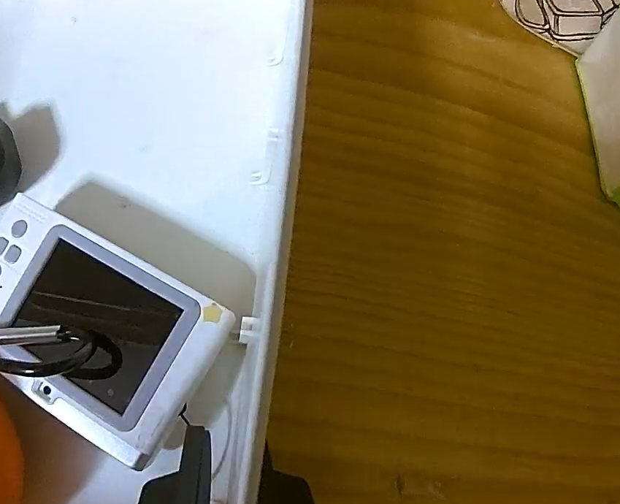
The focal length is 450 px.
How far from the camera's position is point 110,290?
0.418 ft

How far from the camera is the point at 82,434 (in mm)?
114

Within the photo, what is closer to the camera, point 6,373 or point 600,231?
point 6,373

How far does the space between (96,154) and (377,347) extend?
133 millimetres

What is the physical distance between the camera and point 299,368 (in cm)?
15.3

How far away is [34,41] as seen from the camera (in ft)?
0.591

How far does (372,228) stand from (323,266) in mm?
25

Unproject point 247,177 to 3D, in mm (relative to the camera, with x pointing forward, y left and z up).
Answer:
(170, 23, 29)

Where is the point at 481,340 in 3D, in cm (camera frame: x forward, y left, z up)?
(16.6, -6.8, -3.2)

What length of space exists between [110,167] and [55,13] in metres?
0.109

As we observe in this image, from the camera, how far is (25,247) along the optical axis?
0.128 m

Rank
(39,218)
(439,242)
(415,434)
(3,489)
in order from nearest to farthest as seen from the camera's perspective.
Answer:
(3,489) → (39,218) → (415,434) → (439,242)

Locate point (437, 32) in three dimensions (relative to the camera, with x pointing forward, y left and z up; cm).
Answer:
(21.0, -7.0, 11.5)

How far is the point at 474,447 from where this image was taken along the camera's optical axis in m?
0.154

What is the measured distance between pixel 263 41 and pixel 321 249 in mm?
102

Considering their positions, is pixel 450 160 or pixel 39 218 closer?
pixel 39 218

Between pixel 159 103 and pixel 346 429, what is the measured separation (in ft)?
0.486

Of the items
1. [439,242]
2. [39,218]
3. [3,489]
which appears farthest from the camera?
[439,242]

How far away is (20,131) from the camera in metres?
0.165

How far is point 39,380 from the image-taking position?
0.116 m

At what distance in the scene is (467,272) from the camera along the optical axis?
173 mm

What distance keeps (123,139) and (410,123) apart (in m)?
0.120

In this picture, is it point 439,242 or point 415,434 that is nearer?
point 415,434
